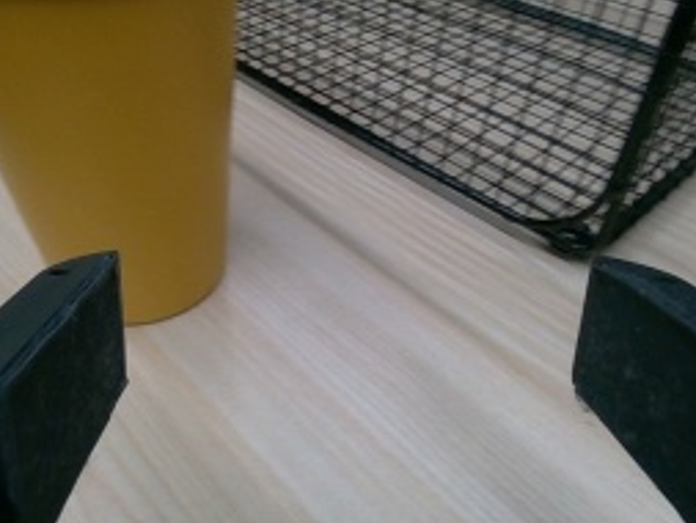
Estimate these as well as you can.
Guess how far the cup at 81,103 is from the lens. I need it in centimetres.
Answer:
About 12.8 cm.
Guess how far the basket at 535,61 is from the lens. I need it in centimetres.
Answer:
About 34.7 cm.
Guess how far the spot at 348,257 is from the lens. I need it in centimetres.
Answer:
About 22.1 cm.
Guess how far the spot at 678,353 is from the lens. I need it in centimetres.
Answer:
About 7.8 cm.
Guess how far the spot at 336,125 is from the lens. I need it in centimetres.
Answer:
About 27.8 cm.
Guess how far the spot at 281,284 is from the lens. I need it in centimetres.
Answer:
About 20.8 cm.
